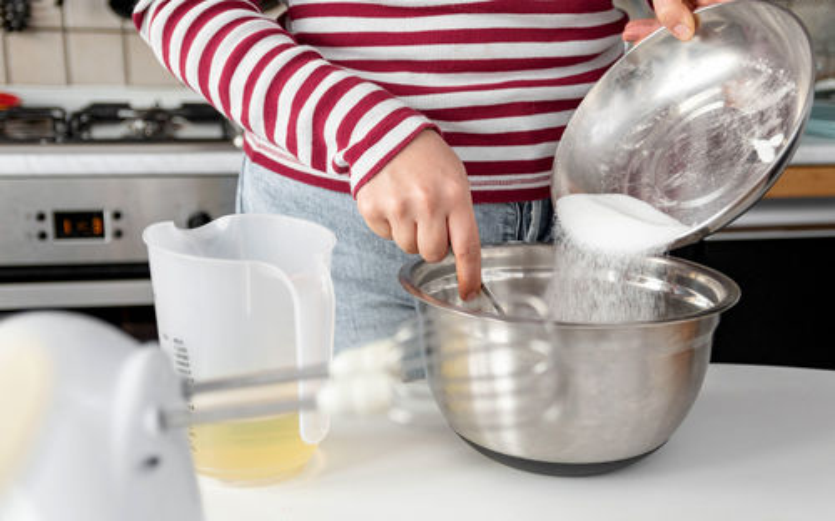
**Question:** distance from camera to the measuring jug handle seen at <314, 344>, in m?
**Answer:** Roughly 0.918 m from the viewpoint.

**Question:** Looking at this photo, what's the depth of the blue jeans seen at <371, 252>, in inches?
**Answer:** The blue jeans seen at <371, 252> sits about 50.4 in away.

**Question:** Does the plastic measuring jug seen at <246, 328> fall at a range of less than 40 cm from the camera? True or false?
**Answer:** false

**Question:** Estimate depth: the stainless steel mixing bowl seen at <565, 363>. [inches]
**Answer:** Estimated at 35.4 in.

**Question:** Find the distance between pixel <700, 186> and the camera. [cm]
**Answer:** Roughly 113.0 cm from the viewpoint.

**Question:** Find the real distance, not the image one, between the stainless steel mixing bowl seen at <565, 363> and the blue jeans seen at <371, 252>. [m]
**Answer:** That's roughly 0.412 m.

